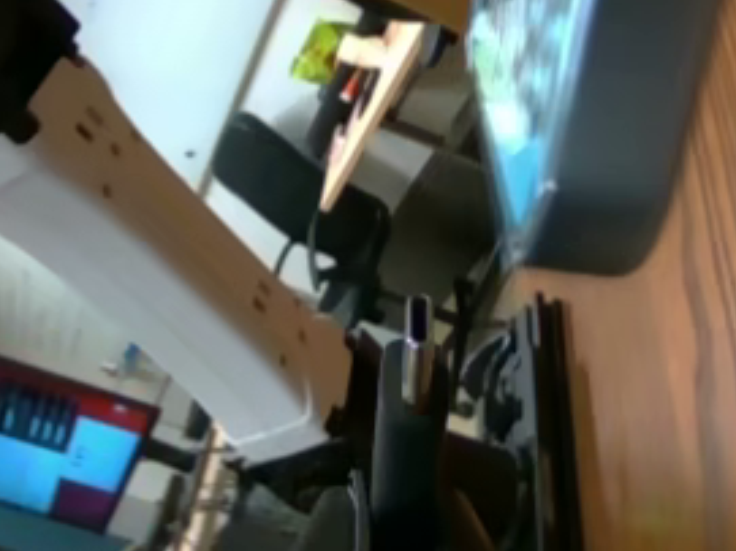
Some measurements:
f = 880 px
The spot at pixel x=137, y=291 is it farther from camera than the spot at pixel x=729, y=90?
No.

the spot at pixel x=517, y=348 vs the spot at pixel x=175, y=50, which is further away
spot at pixel x=175, y=50

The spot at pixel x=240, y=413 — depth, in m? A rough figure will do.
0.40

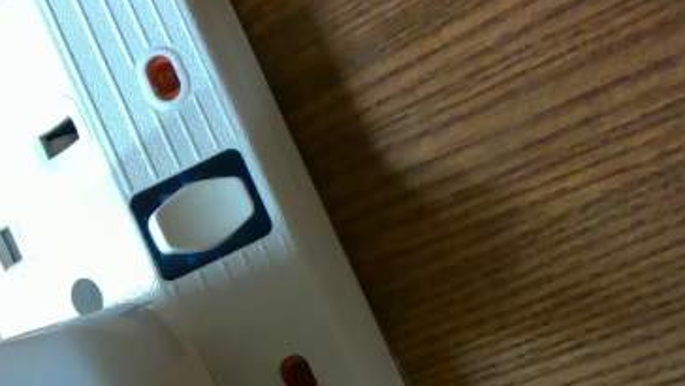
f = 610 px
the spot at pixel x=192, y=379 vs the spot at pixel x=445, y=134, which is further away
spot at pixel x=445, y=134

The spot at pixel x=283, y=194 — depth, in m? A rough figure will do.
0.10

